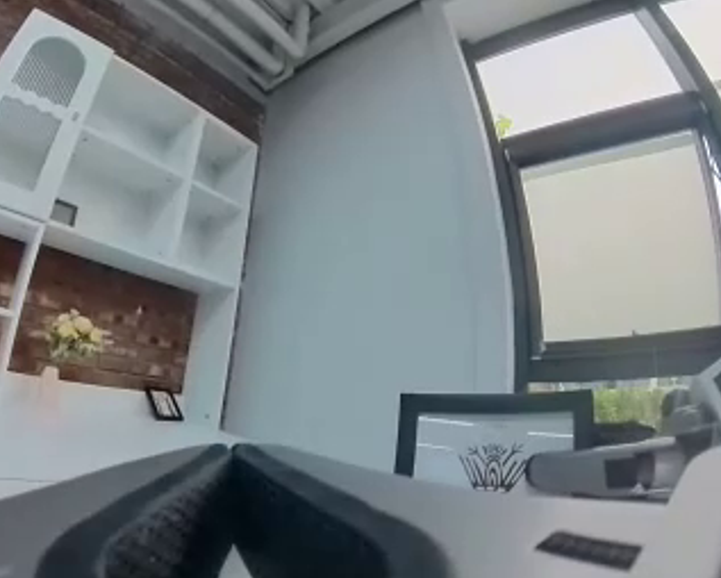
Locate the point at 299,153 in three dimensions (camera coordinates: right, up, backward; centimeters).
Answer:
(-28.0, 68.7, -165.4)

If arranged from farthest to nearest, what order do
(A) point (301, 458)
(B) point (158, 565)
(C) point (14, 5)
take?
(C) point (14, 5), (A) point (301, 458), (B) point (158, 565)

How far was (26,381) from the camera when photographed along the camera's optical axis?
0.653 meters

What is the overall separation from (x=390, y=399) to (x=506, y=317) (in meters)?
0.433

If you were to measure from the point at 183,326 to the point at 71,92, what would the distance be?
0.981 metres

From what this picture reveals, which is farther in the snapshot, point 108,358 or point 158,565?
point 108,358

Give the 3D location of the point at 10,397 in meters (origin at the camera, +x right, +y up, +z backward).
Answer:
(-0.926, -0.338, -0.595)

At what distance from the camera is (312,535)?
74mm

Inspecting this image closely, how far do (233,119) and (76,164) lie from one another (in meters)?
1.007

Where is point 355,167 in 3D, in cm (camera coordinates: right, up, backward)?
(-0.1, 52.0, -146.3)

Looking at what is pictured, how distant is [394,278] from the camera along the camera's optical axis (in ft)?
4.118

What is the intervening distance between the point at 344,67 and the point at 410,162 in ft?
2.577

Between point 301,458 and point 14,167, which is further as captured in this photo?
point 14,167

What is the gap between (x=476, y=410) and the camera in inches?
11.38

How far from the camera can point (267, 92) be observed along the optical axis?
1905 millimetres

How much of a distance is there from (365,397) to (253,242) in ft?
3.099

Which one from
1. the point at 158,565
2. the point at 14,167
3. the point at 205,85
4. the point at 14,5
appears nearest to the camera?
the point at 158,565

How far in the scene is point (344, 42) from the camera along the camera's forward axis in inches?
67.06

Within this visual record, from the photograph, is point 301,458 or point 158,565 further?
point 301,458

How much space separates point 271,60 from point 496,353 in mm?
1639

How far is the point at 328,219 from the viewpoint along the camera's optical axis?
1463 millimetres

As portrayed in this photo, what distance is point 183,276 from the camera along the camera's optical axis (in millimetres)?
1033

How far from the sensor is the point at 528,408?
0.277 m
